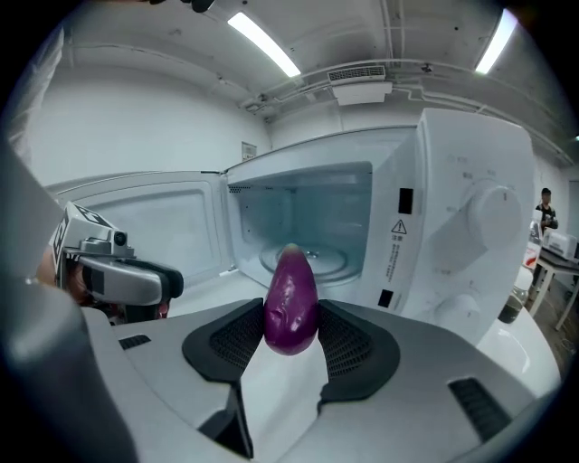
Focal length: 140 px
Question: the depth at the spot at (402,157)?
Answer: approx. 9.1 centimeters

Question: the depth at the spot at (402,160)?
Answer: approx. 9.2 centimeters

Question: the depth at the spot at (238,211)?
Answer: approx. 31.3 centimeters

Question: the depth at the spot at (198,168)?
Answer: approx. 184.3 centimeters

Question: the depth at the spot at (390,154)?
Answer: approx. 9.7 centimeters

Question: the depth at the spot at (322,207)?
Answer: approx. 43.7 centimeters

